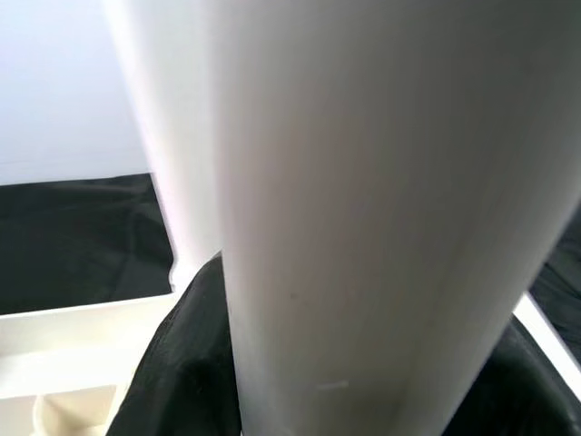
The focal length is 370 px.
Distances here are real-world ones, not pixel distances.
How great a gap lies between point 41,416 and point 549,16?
0.22 m

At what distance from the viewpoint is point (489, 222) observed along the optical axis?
0.170 feet

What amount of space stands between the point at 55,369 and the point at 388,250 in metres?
0.20

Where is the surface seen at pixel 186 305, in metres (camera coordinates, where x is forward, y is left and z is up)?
(0.067, 0.019, -0.017)

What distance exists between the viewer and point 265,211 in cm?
6.9

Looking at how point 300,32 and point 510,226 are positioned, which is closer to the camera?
point 510,226

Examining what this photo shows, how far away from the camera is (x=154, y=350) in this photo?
0.199ft

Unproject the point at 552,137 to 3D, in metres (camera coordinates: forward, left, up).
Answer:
(0.044, -0.031, 0.009)

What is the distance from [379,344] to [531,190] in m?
0.03

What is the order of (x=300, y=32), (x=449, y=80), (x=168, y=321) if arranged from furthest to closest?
(x=300, y=32) > (x=168, y=321) > (x=449, y=80)

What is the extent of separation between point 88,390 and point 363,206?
0.602ft

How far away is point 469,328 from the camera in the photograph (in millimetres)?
60

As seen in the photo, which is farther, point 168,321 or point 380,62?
point 168,321

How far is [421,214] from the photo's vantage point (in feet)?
0.16

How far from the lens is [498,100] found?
4.1 centimetres

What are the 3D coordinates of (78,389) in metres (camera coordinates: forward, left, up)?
(0.174, 0.101, -0.084)

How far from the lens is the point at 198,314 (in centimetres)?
6.4

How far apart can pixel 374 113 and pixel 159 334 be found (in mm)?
50

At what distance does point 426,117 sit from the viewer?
44 millimetres

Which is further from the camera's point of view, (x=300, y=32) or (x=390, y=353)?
(x=300, y=32)

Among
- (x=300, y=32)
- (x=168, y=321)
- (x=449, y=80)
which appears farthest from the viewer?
(x=300, y=32)

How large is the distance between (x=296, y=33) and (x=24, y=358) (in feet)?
0.69

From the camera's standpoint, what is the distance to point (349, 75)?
1.70 inches
